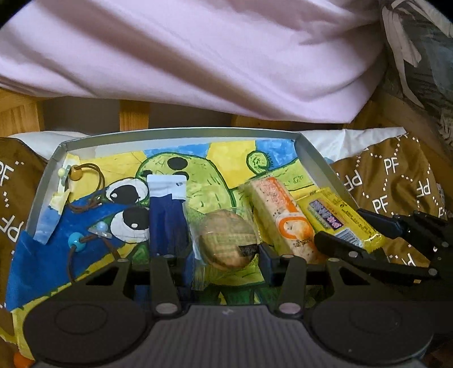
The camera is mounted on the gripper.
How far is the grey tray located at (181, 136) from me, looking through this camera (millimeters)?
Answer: It's roughly 265 millimeters from the lens.
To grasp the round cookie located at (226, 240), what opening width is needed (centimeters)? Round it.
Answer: 4 centimeters or so.
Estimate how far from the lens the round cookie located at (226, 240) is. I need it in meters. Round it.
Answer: Maybe 0.14 meters.
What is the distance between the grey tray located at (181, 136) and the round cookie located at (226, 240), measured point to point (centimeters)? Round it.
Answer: It's about 18 centimeters.
